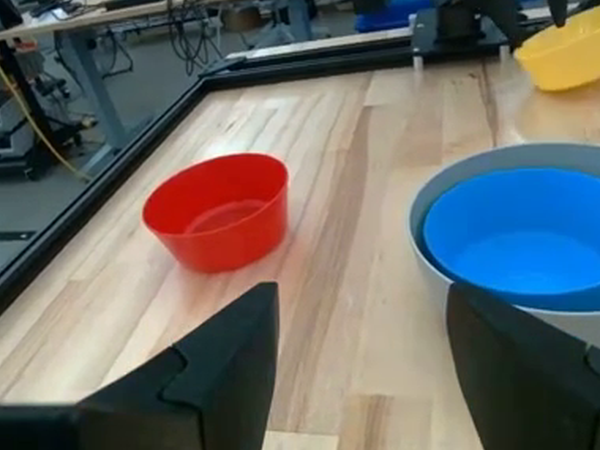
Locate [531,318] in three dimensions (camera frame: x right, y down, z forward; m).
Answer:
(0.039, 0.016, 0.084)

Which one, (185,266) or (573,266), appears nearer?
(573,266)

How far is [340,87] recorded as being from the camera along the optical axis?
0.648 metres

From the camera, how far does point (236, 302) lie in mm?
97

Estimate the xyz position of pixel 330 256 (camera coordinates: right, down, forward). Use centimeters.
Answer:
(2.3, 2.3, 37.8)

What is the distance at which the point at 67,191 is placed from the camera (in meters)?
2.618

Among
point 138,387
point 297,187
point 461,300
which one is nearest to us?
point 138,387

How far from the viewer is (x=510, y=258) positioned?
32.2 cm

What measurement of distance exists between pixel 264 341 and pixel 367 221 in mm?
319

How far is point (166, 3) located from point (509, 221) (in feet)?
6.460

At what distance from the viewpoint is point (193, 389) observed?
0.065 metres

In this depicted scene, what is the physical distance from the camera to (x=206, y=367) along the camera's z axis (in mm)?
70

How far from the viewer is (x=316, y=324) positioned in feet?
1.068

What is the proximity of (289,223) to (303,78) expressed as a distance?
34.4cm

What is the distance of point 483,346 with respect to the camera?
8.6 centimetres

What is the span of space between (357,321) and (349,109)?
12.97 inches

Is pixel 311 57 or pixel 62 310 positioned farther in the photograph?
pixel 311 57

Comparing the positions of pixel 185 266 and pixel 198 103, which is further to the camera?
pixel 198 103

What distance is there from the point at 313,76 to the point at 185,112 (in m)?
0.180

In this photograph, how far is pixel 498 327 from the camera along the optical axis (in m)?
0.081

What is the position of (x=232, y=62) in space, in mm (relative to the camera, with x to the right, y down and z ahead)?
(-100, -245, 772)

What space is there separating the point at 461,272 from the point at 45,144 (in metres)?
3.055

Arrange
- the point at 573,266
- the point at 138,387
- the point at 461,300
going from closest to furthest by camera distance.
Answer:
the point at 138,387
the point at 461,300
the point at 573,266
